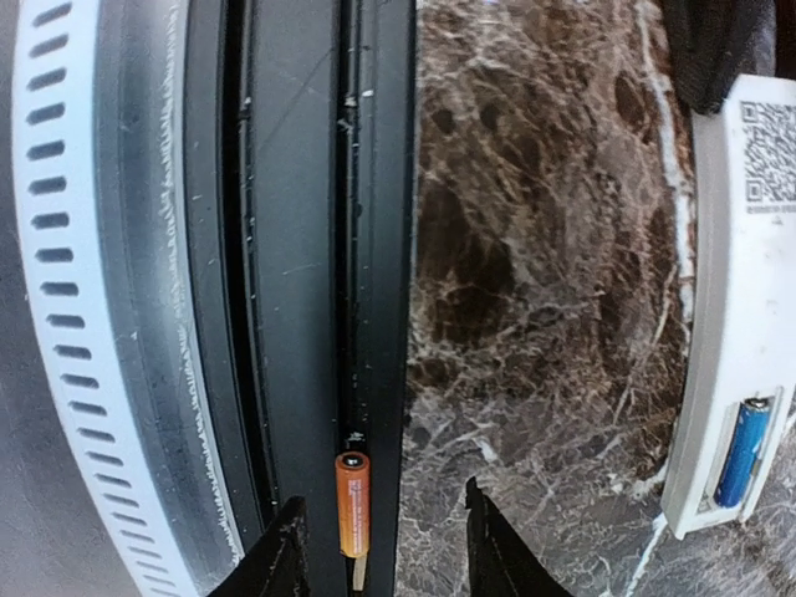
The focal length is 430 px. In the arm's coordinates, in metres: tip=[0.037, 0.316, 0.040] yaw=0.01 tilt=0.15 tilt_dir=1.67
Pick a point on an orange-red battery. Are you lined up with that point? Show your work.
Orange-red battery: pixel (352, 465)
Spot straight below the gripper: (389, 443)
Gap right in the picture ≈ -0.011 m
Gap up in the picture ≈ -0.006 m
Picture right, in the arm's axes = (cos(yaw), sin(yaw)) = (cos(0.01), sin(0.01)) = (1.000, 0.010)
Picture up, in the arm's axes = (-sin(yaw), cos(yaw)) = (-0.010, 1.000)
Move = gap right × picture right + gap up × picture up = -0.011 × (1.000, 0.010) + (-0.006) × (-0.010, 1.000) = (-0.011, -0.006) m
Target = tip + move = (0.037, 0.316) + (-0.011, -0.006) = (0.026, 0.310) m
Distance to move = √((-0.011)² + (-0.006)²) = 0.013 m
Lined up (within 0.02 m)? 0.013 < 0.02, so yes
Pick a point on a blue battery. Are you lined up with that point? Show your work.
Blue battery: pixel (744, 432)
Spot straight below the gripper: (389, 443)
Gap right in the picture ≈ 0.114 m
Gap up in the picture ≈ 0.006 m
Picture right, in the arm's axes = (cos(yaw), sin(yaw)) = (cos(0.01), sin(0.01)) = (1.000, 0.010)
Picture up, in the arm's axes = (-sin(yaw), cos(yaw)) = (-0.010, 1.000)
Move = gap right × picture right + gap up × picture up = 0.114 × (1.000, 0.010) + 0.006 × (-0.010, 1.000) = (0.114, 0.007) m
Target = tip + move = (0.037, 0.316) + (0.114, 0.007) = (0.151, 0.323) m
Distance to move = √(0.114² + 0.007²) = 0.114 m
Lined up (within 0.02 m)? 0.114 ≥ 0.02, so no
